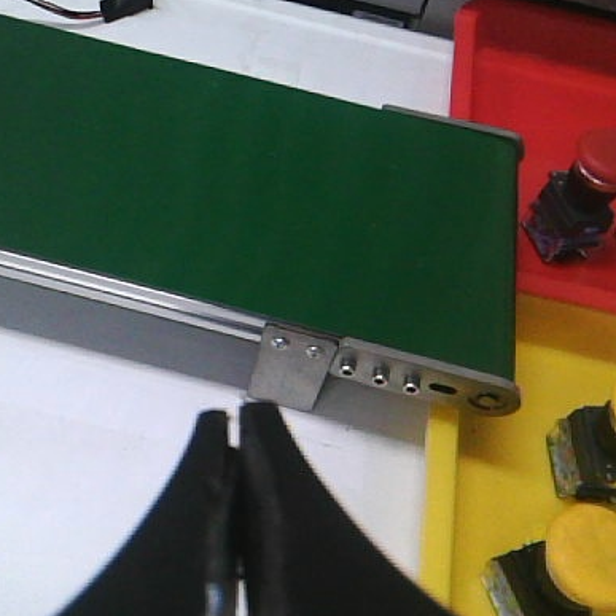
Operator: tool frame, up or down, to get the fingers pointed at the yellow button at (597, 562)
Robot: Down.
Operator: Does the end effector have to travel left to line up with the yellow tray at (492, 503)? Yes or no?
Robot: No.
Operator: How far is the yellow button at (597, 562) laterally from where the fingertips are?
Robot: 13.4 centimeters to the right.
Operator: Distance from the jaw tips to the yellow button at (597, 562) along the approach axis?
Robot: 13.2 centimeters.
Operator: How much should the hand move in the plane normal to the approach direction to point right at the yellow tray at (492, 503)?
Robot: 12.4 centimeters to the right; 17.3 centimeters down.
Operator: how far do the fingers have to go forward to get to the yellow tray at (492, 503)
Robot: 21.0 centimeters.
